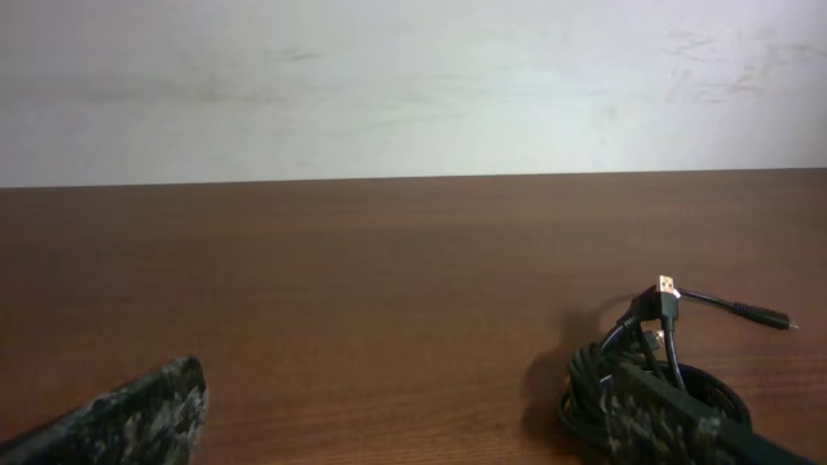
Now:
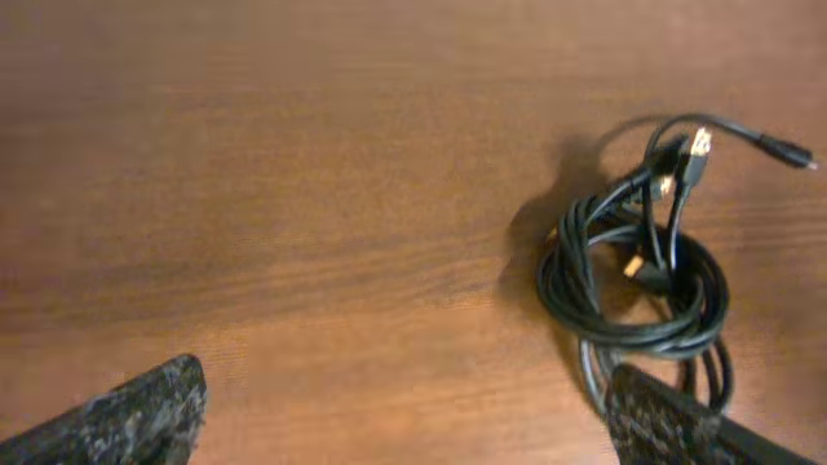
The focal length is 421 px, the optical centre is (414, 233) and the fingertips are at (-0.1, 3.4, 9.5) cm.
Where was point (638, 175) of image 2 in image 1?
[628, 319]
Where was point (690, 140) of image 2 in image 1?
[657, 282]
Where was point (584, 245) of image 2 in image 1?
[595, 379]
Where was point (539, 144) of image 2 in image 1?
[541, 315]
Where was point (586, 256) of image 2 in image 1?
[597, 383]
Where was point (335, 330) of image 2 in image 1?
[363, 462]
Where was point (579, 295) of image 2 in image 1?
[599, 416]
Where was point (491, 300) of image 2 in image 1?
[518, 438]
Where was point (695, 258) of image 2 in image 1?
[707, 388]
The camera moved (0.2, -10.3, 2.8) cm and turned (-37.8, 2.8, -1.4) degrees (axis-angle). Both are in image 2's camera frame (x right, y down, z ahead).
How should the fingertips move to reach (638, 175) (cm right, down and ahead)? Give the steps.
Same point in image 1: (628, 319)
Lens distortion: small
With the camera's turn undone = (628, 319) rotated by (37.8, -2.8, 1.4) degrees = (621, 33)
Shift in y = 33 - 175 = -142 px
Pixels from centre = 33 - 233 = -200 px
Depth = (focal length * move down - pixels from centre * move ahead) / shift = (421 * (-10.3) - (-200) * 2.8) / (-142) = (-4336.3 - (-560)) / (-142) = -3776.3 / (-142) = 26.6 cm
Right of the camera: about 14.3 cm
Down from the camera: about -3.7 cm
Offset = (right, down, depth) - fingertips = (14.3, -3.7, 26.6) - (-0.1, 3.4, 9.5) = (14.4, -7.1, 17.1) cm
If I closed now, would that point be between the fingertips? no
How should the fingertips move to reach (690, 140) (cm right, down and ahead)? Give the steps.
Same point in image 1: (657, 282)
Lens distortion: small
With the camera's turn undone = (657, 282) rotated by (37.8, -2.8, 1.4) degrees = (666, -11)
Shift in y = -11 - 140 = -151 px
Pixels from centre = -11 - 233 = -244 px
Depth = (focal length * move down - pixels from centre * move ahead) / shift = (421 * (-10.3) - (-244) * 2.8) / (-151) = (-4336.3 - (-683.2)) / (-151) = -3653.1 / (-151) = 24.2 cm
Right of the camera: about 16.1 cm
Down from the camera: about -5.4 cm
Offset = (right, down, depth) - fingertips = (16.1, -5.4, 24.2) - (-0.1, 3.4, 9.5) = (16.2, -8.8, 14.7) cm
If I closed now, would that point be between the fingertips? no
